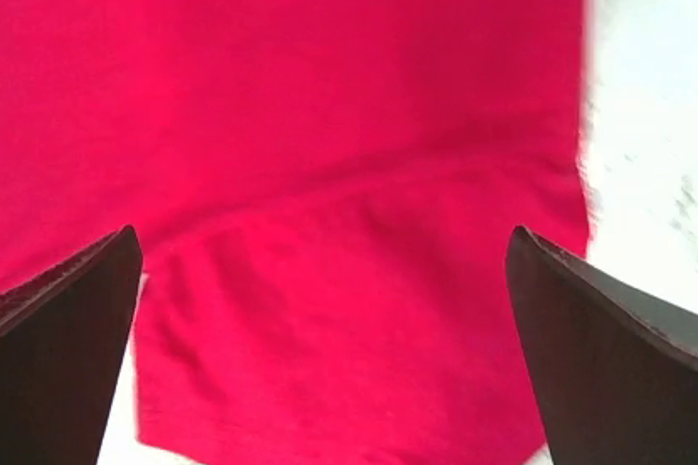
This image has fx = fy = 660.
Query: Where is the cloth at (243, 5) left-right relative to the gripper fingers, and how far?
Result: left 3.1cm
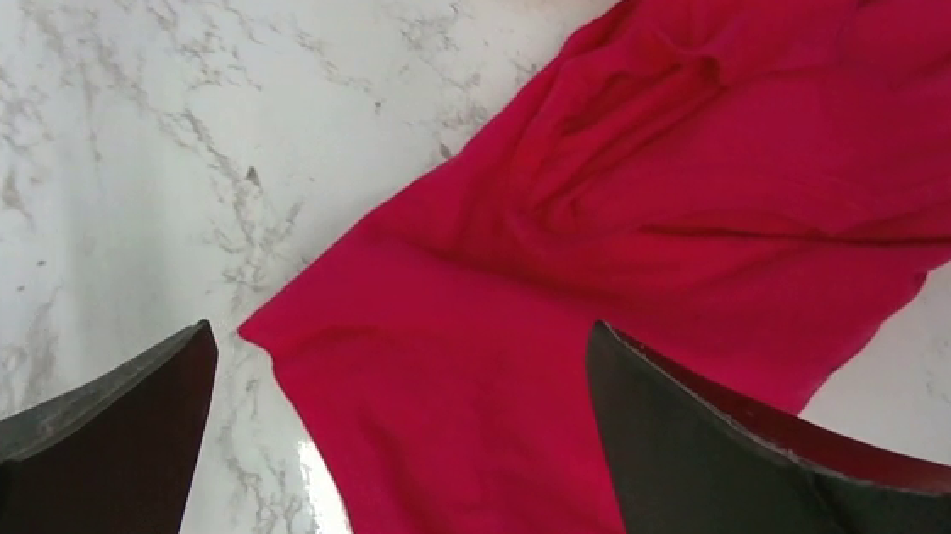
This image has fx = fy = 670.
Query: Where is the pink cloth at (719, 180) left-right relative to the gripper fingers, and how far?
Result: right 16.7cm
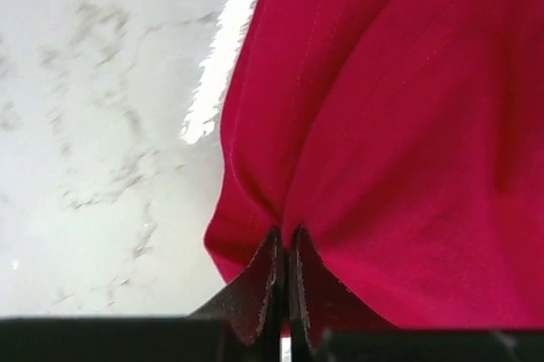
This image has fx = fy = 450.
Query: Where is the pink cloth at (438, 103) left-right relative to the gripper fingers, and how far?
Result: right 4.9cm
